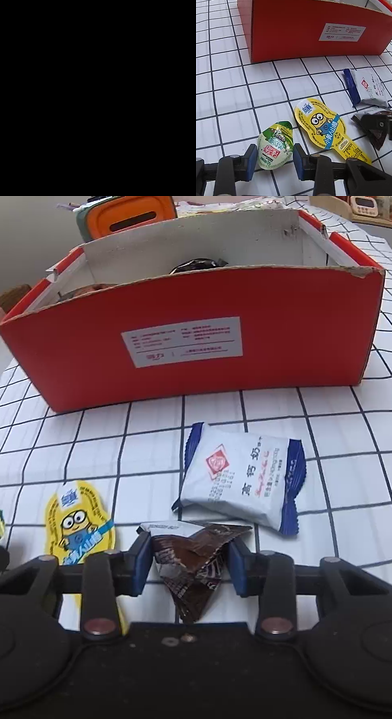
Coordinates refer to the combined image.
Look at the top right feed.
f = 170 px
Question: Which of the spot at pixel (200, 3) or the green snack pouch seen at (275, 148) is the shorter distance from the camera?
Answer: Pretty sure it's the green snack pouch seen at (275, 148).

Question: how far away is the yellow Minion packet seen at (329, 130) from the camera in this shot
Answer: The yellow Minion packet seen at (329, 130) sits about 20.5 cm away.

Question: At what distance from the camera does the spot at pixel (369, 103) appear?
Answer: The spot at pixel (369, 103) sits about 24.8 cm away.

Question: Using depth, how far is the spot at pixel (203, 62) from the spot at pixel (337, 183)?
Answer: The distance is about 25.6 cm.

